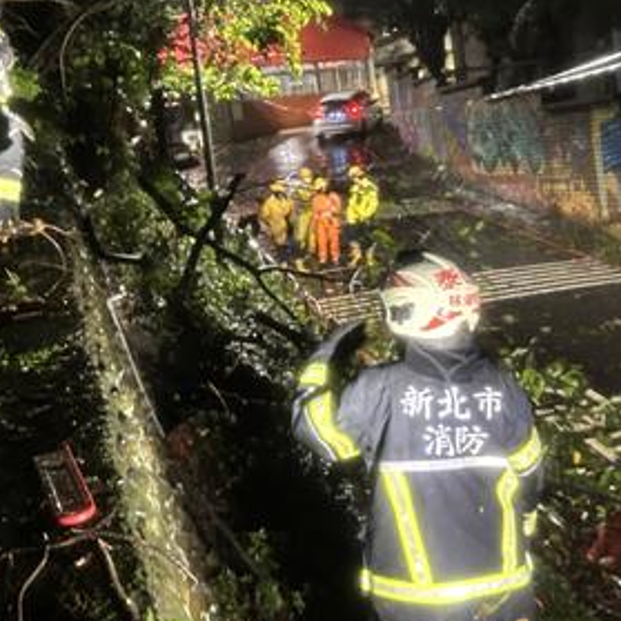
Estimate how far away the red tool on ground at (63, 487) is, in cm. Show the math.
Edges: (51, 451), (82, 527)
Actual span ≈ 30.8 cm
Span in pixels = √((82 − 51)² + (527 − 451)²) = 82 px
Focal length ≈ 770 px
Depth = focal length × actual span ÷ span in pixels = 770 × 30.8 ÷ 82 = 289.2 cm
